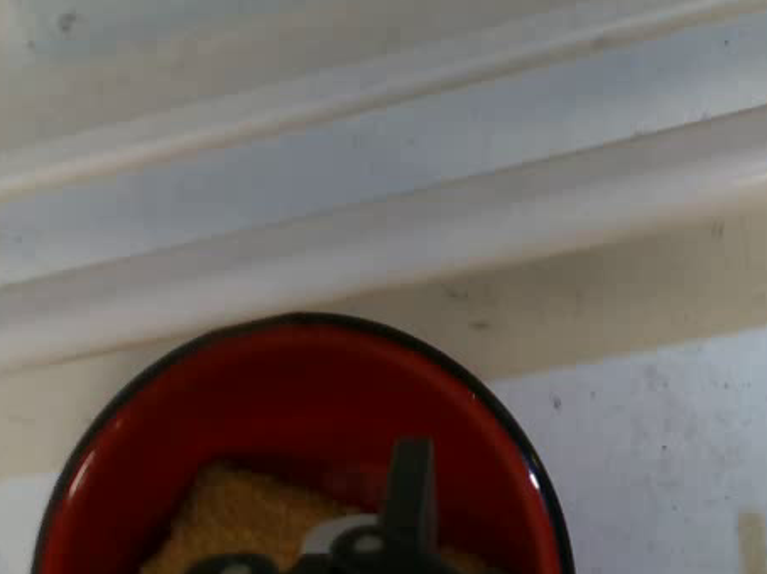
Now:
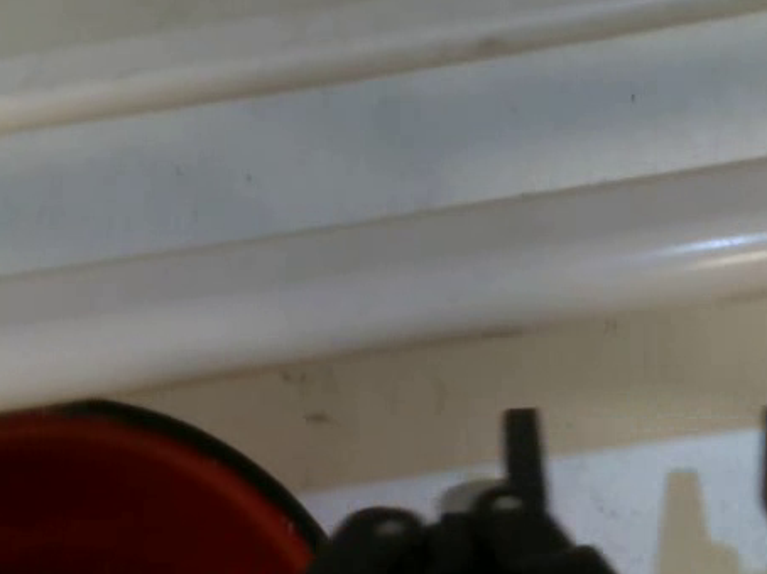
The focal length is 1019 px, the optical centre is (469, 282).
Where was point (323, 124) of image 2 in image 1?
[468, 87]
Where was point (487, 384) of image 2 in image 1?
[616, 289]
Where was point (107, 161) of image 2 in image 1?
[300, 132]
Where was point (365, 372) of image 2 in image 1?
[517, 286]
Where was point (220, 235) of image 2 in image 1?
[393, 185]
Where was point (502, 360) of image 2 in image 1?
[628, 269]
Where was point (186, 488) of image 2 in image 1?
[394, 373]
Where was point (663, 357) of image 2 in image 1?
[762, 258]
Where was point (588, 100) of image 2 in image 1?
[688, 48]
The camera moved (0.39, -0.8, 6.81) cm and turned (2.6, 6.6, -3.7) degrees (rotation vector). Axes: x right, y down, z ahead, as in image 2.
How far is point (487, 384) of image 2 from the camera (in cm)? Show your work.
In image 1: (616, 289)
Lens distortion: small
With the camera's turn undone = (616, 289) rotated by (-2.6, -6.6, 3.7) degrees = (496, 341)
Shift in y = 341 - 384 = -43 px
Pixels from centre = 341 - 282 = 59 px
Depth = (focal length * move down - pixels from centre * move ahead) / shift = (1019 * (-0.8) - 59 * 6.81) / (-43) = (-815.2 - 401.79) / (-43) = -1216.99 / (-43) = 28.3 cm
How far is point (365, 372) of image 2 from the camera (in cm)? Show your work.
In image 1: (517, 286)
Lens distortion: small
With the camera's turn undone = (517, 286) rotated by (-2.6, -6.6, 3.7) degrees = (398, 332)
Shift in y = 332 - 372 = -40 px
Pixels from centre = 332 - 282 = 50 px
Depth = (focal length * move down - pixels from centre * move ahead) / shift = (1019 * (-0.8) - 50 * 6.81) / (-40) = (-815.2 - 340.5) / (-40) = -1155.7 / (-40) = 28.9 cm
